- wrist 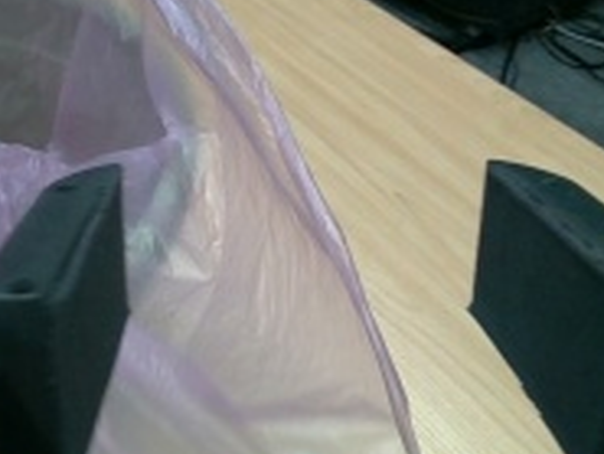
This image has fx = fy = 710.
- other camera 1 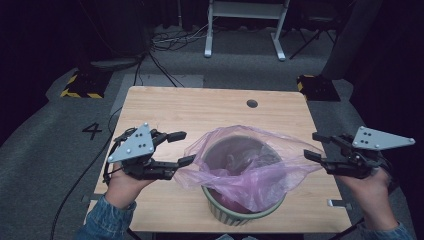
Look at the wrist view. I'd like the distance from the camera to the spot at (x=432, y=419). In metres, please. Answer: 0.386 metres
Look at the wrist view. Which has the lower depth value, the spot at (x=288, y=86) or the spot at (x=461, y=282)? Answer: The spot at (x=461, y=282)
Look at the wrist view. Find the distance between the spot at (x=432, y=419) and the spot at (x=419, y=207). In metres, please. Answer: 0.162 metres
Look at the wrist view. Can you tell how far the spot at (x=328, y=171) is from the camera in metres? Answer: 0.512 metres
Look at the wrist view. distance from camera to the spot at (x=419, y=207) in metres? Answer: 0.501 metres
